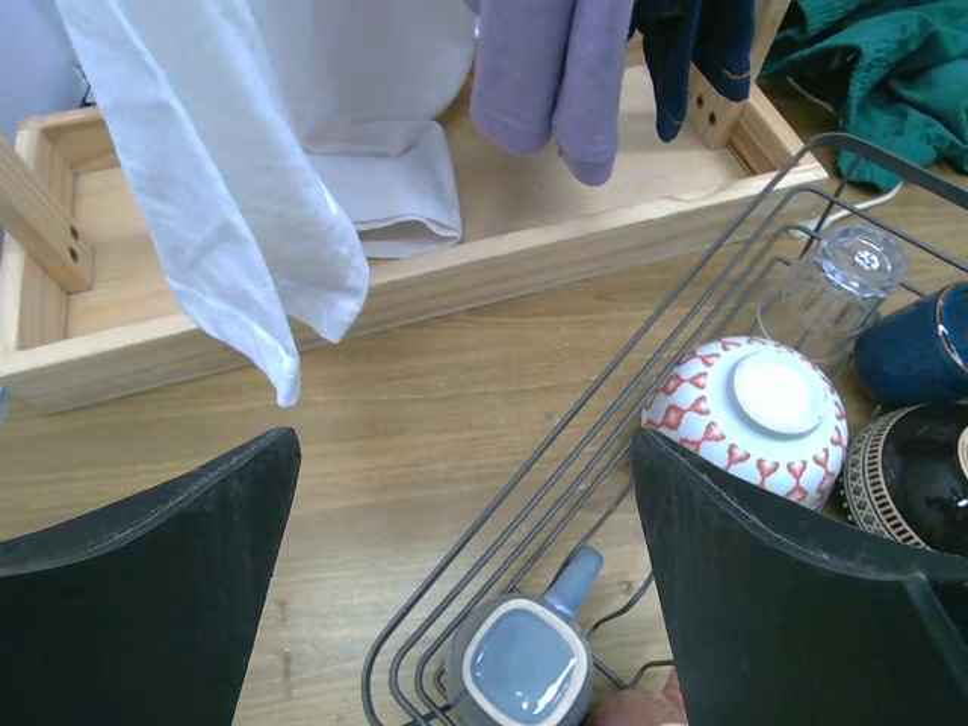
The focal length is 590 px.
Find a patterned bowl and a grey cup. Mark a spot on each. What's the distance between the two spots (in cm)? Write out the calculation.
Patterned bowl: pixel (744, 400), depth ≈ 30.6 cm
Grey cup: pixel (519, 664), depth ≈ 21.9 cm
Offset across the image ≈ 15.4 cm
Depth offset = 30.6 - 21.9 = 8.7 cm
Straight-line distance = √(offset across the image² + depth offset²) = √(15.4² + 8.7²) = 17.7 cm
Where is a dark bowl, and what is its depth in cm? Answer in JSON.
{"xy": [905, 480], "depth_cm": 30.5}
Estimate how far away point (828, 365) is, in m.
0.40
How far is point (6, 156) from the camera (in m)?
0.36
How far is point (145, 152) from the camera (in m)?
0.17
